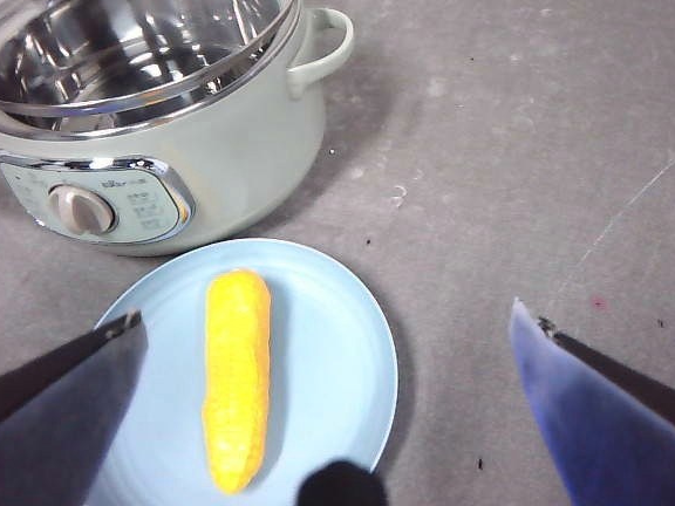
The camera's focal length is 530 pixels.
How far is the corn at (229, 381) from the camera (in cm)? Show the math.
Physical span ≈ 3.7 cm
Edges: (205, 381), (269, 383)
Span in the image = √((269 − 205)² + (383 − 381)²) = 64 px
Distance from the camera = focal length × physical span ÷ span in the image = 530 × 3.7 ÷ 64 = 30.6 cm
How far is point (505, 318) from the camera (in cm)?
34.7
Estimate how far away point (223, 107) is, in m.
0.31
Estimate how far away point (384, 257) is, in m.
0.39
